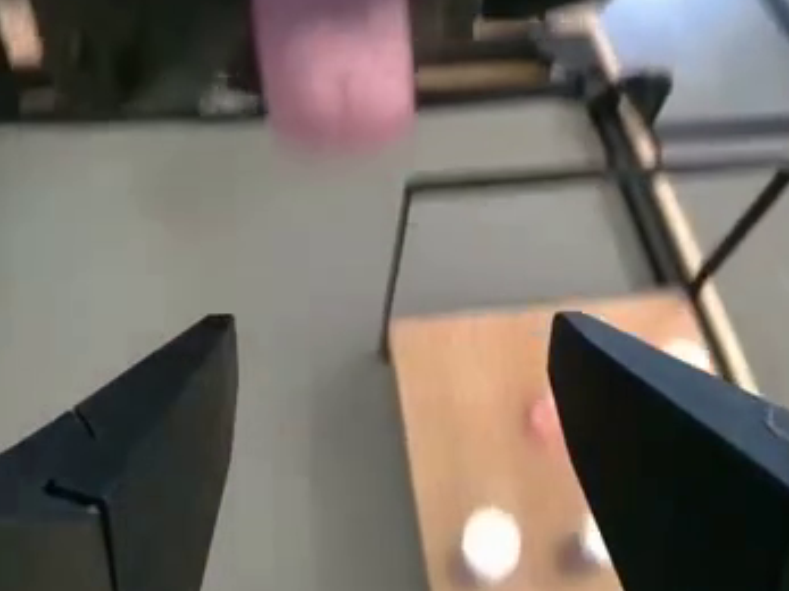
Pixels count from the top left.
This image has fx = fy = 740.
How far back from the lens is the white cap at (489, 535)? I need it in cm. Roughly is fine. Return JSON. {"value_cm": 34}
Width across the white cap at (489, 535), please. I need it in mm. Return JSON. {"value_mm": 26}
